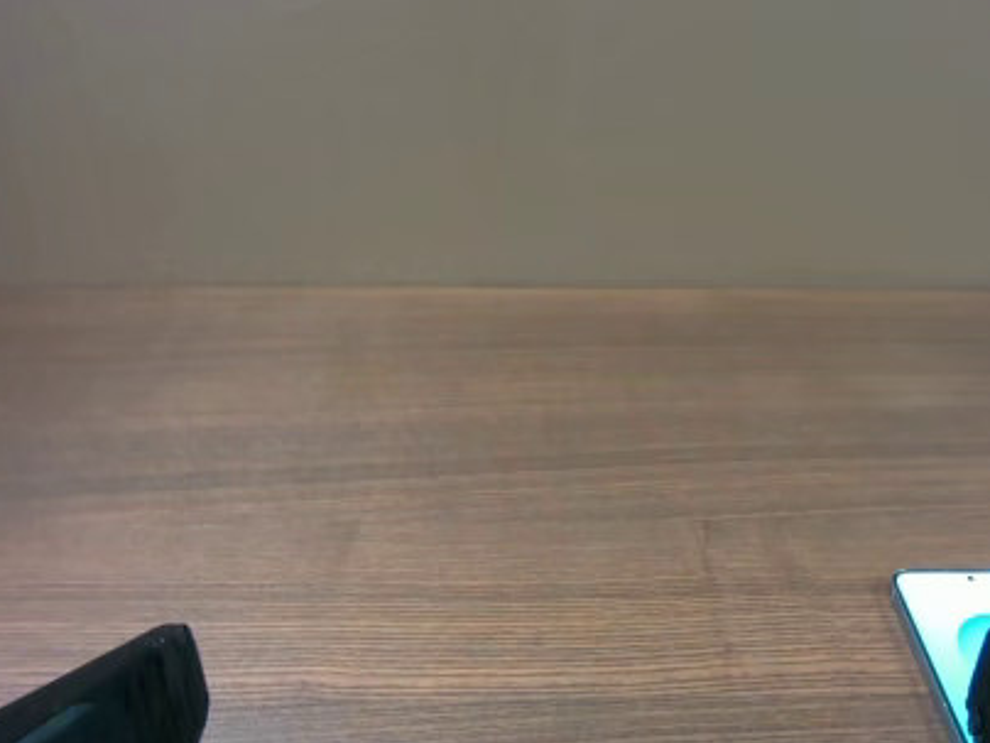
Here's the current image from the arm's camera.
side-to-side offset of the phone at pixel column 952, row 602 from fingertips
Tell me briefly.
Probably 0.152 metres to the right.
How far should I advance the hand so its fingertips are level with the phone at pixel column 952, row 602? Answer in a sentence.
I'd say 0.193 metres.
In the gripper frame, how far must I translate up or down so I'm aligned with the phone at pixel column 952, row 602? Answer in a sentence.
It's 0.161 metres down.
